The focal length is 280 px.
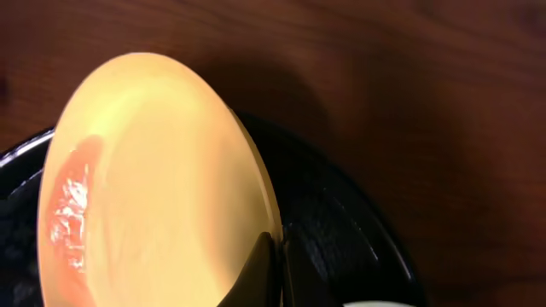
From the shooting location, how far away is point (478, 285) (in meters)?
0.207

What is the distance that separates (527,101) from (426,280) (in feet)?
0.594

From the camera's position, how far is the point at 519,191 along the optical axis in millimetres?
223

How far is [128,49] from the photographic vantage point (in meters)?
0.235

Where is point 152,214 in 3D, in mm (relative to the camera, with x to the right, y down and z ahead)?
(-50, 26, 116)

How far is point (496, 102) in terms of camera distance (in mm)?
239

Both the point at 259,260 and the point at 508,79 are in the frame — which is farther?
the point at 508,79

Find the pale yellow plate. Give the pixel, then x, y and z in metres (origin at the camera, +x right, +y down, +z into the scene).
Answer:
(153, 178), at (-0.049, 0.011, 0.116)

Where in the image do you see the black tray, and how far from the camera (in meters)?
[342,226], 0.203 meters

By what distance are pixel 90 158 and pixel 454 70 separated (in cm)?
28.5

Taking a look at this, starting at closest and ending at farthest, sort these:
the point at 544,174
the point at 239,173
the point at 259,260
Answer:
1. the point at 259,260
2. the point at 239,173
3. the point at 544,174

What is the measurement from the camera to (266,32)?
0.243m

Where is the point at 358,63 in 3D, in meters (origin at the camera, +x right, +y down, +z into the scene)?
(0.077, -0.078, 0.241)

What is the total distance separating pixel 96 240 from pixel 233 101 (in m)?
0.139

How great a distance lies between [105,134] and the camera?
13.4 cm

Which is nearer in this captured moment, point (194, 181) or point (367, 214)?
point (194, 181)

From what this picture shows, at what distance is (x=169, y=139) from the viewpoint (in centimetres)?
11.3

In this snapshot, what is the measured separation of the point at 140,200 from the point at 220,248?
4.5 cm

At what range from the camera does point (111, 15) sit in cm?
24.1
